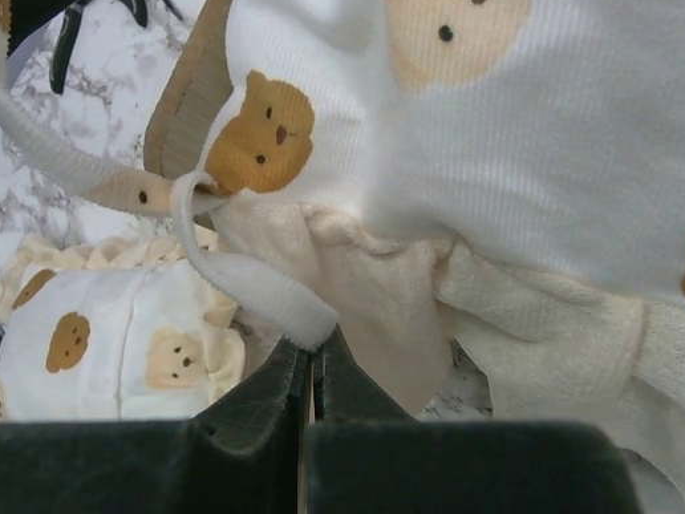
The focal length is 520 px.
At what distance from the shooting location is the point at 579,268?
0.385ft

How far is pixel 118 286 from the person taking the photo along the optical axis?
322 millimetres

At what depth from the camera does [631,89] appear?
89 millimetres

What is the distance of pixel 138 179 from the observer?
0.13 metres

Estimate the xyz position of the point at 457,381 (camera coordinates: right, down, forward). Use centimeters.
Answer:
(5.8, 6.4, 26.5)

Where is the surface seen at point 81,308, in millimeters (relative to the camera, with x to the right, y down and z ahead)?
(-165, 33, 326)

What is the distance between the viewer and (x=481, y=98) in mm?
105

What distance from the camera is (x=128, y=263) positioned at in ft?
1.19

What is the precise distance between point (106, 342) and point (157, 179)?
0.21 metres

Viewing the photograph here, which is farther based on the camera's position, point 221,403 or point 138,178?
point 138,178

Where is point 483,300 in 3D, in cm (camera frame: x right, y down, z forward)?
(3.7, 1.2, 13.7)

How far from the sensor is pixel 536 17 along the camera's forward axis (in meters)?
0.09

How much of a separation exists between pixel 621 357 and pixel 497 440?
10.1 centimetres

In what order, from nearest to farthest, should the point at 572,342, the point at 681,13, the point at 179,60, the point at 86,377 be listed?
the point at 681,13
the point at 572,342
the point at 179,60
the point at 86,377

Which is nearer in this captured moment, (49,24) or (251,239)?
(251,239)

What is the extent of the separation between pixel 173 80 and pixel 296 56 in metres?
0.07

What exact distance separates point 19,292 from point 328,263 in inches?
13.41

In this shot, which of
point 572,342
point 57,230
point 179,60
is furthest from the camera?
point 57,230

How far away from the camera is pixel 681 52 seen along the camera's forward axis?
8.1cm

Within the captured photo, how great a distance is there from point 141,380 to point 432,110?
9.66 inches

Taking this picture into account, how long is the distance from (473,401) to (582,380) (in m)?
0.14

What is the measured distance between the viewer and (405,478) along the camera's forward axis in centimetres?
3.1
